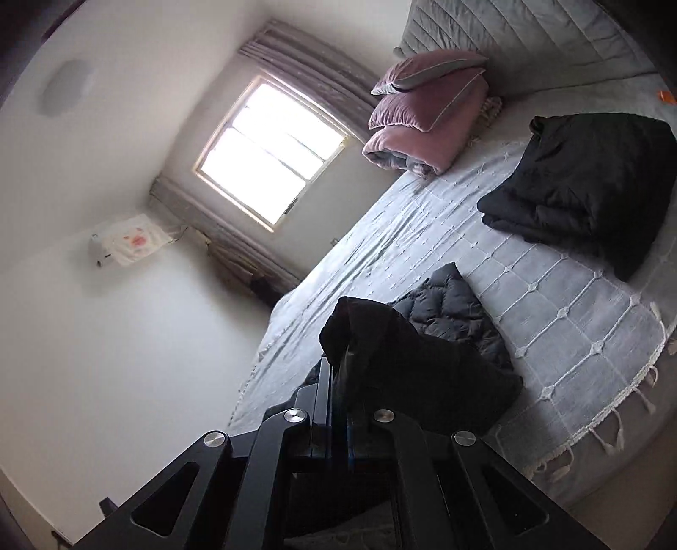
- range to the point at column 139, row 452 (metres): 1.061
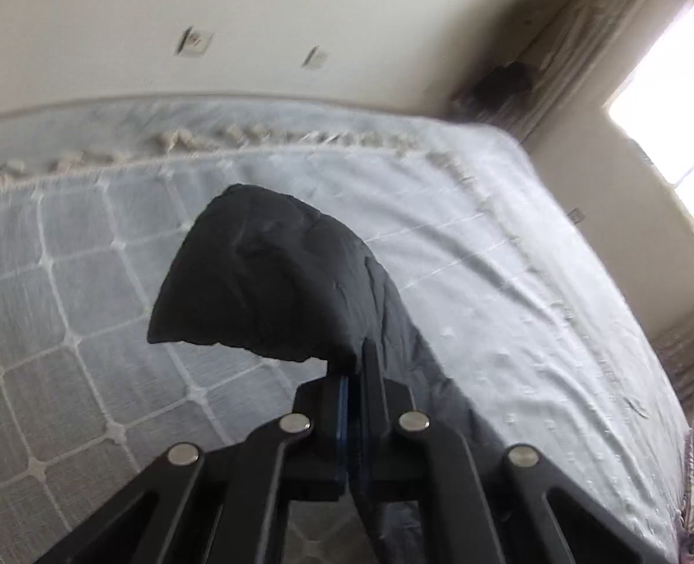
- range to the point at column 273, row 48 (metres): 1.033
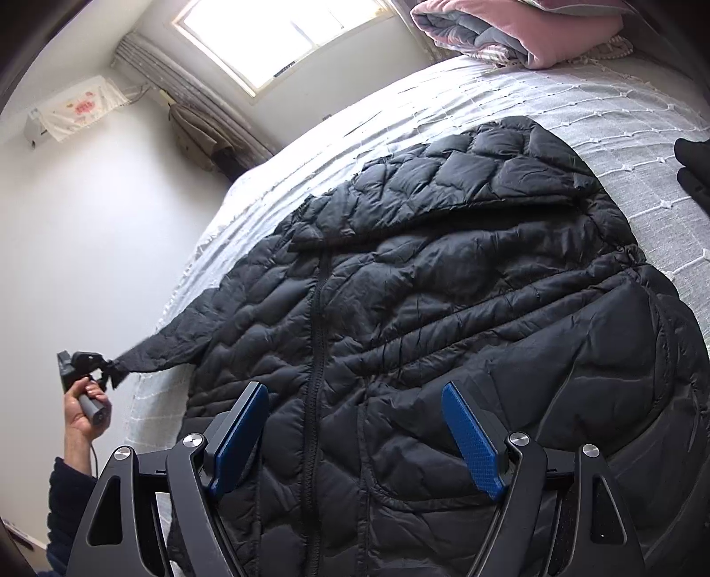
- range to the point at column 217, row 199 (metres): 2.067
